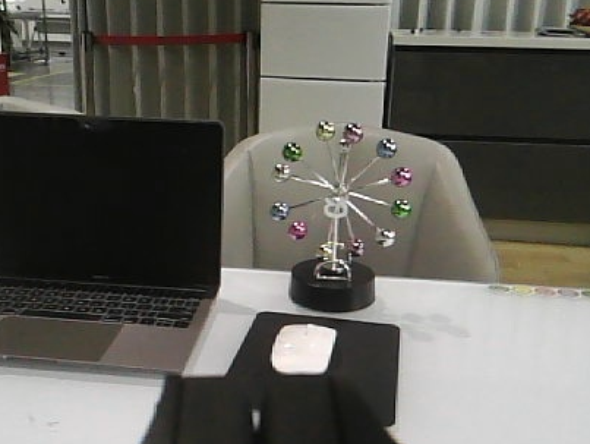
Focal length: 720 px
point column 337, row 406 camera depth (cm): 10.7
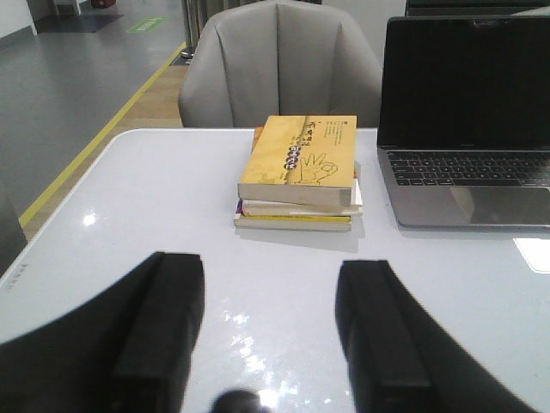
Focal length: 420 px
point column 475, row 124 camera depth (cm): 68.6
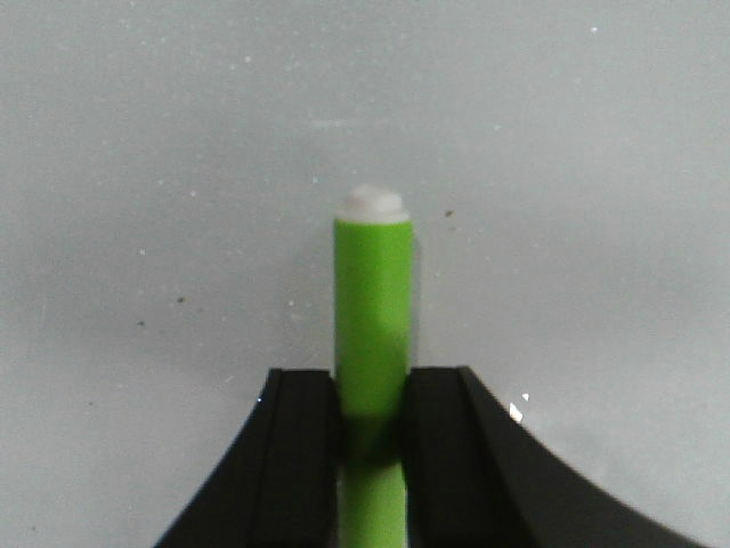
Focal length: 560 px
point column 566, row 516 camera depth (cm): 7.1
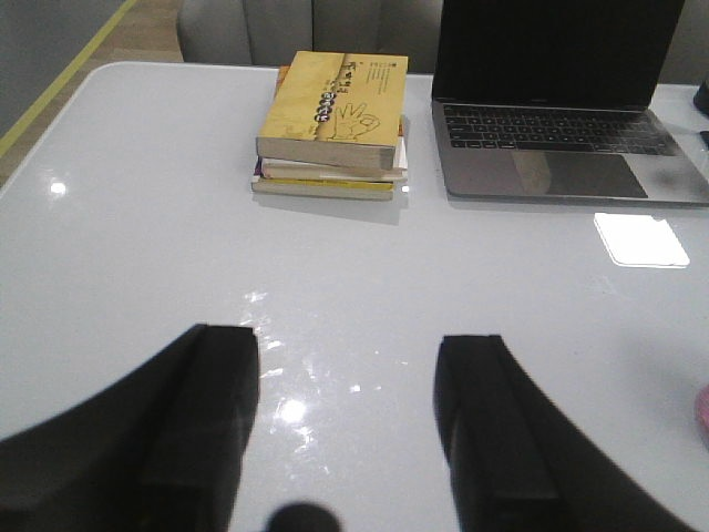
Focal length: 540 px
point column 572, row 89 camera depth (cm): 73.5
